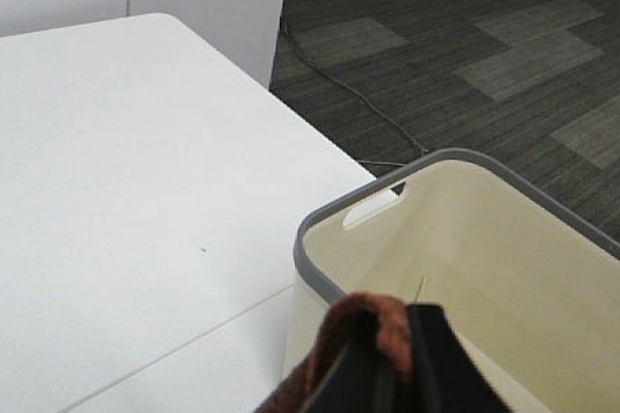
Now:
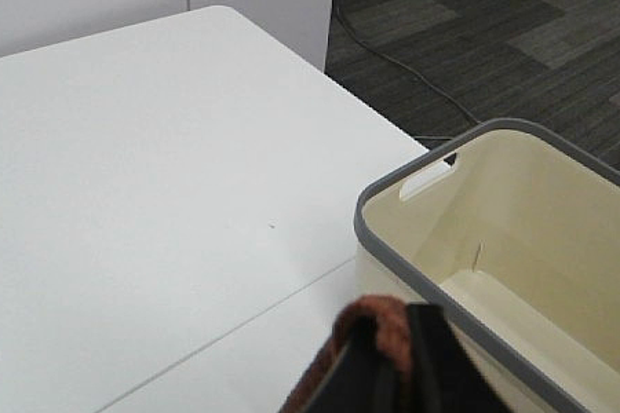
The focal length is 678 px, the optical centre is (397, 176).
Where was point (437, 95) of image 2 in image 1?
[382, 120]
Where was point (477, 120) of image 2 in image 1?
[422, 148]
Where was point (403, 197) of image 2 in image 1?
[346, 226]
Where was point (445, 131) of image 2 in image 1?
[389, 156]
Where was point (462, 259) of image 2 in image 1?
[404, 292]
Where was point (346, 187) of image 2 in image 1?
[285, 213]
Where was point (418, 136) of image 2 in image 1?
[362, 161]
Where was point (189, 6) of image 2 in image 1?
[129, 11]
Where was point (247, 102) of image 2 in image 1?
[184, 116]
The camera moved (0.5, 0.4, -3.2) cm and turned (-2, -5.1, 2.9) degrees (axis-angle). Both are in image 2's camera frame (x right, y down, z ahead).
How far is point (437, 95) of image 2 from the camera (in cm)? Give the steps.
Same point in image 1: (382, 120)
Lens distortion: small
Without the rotation = (382, 120) rotated by (2, 5.1, -2.9) degrees = (439, 95)
Disparity in x = 439 - 437 = 2 px, too small to triangulate
Depth by eye ≈ 248.7 cm
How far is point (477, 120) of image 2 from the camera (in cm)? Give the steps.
Same point in image 1: (422, 148)
Lens distortion: small
Without the rotation = (422, 148) rotated by (2, 5.1, -2.9) degrees = (481, 121)
Disparity in x = 481 - 477 = 4 px, too small to triangulate
Depth by eye ≈ 239.2 cm
